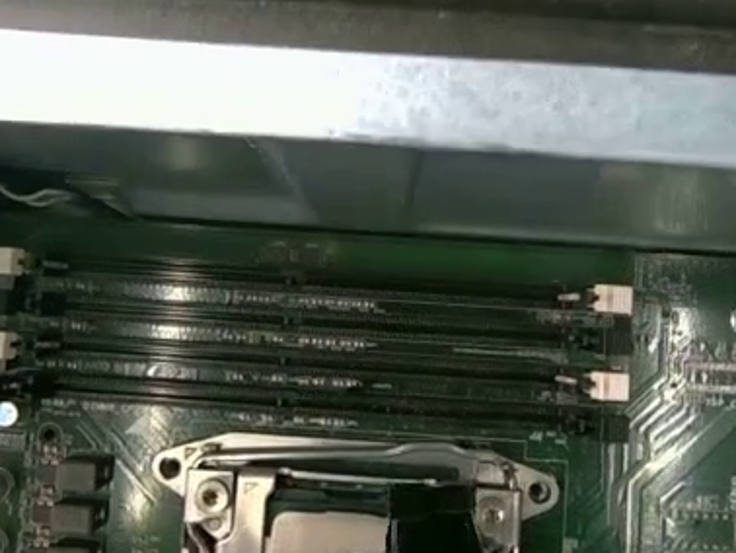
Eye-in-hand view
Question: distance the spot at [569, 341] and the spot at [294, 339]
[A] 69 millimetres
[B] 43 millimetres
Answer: [A]

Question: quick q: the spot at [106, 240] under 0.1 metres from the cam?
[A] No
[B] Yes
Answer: [A]

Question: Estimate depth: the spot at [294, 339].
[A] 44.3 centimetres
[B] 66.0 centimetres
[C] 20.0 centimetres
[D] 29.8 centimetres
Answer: [C]

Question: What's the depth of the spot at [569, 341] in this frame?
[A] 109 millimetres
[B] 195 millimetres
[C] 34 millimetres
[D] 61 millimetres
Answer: [B]

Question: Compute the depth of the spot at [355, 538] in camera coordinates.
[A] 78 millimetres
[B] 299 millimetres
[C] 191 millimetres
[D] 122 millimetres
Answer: [C]

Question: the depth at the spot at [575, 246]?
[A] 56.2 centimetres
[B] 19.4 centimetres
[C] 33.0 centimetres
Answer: [B]

